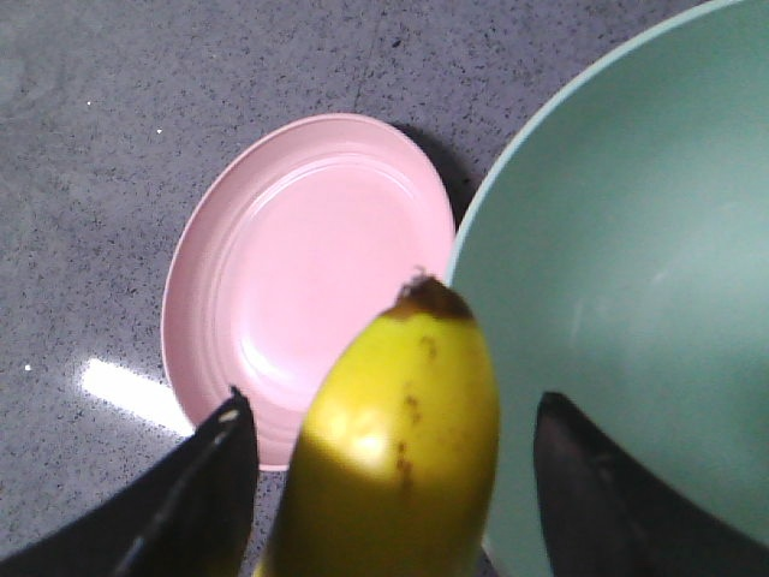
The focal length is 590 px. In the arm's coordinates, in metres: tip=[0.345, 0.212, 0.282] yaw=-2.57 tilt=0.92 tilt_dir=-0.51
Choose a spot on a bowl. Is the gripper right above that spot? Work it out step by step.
Bowl: pixel (625, 277)
Spot straight below the gripper: (392, 435)
Error right in the picture ≈ 0.031 m
Error up in the picture ≈ 0.073 m
Picture right, in the arm's axes = (cos(yaw), sin(yaw)) = (cos(-2.57), sin(-2.57)) = (-0.841, -0.541)
Picture up, in the arm's axes = (-sin(yaw), cos(yaw)) = (0.541, -0.841)
Move = error right × picture right + error up × picture up = 0.031 × (-0.841, -0.541) + 0.073 × (0.541, -0.841) = (0.013, -0.078) m
Target = tip + move = (0.345, 0.212) + (0.013, -0.078) = (0.358, 0.134) m
Distance to move = √(0.013² + (-0.078)²) = 0.079 m
Lined up (within 0.02 m)? 0.079 ≥ 0.02, so no
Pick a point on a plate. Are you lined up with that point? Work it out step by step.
Plate: pixel (302, 277)
Spot straight below the gripper: (392, 435)
Error right in the picture ≈ -0.140 m
Error up in the picture ≈ 0.120 m
Picture right, in the arm's axes = (cos(yaw), sin(yaw)) = (cos(-2.57), sin(-2.57)) = (-0.841, -0.541)
Picture up, in the arm's axes = (-sin(yaw), cos(yaw)) = (0.541, -0.841)
Move = error right × picture right + error up × picture up = -0.140 × (-0.841, -0.541) + 0.120 × (0.541, -0.841) = (0.183, -0.025) m
Target = tip + move = (0.345, 0.212) + (0.183, -0.025) = (0.528, 0.187) m
Distance to move = √(0.183² + (-0.025)²) = 0.185 m
Lined up (within 0.02 m)? 0.185 ≥ 0.02, so no
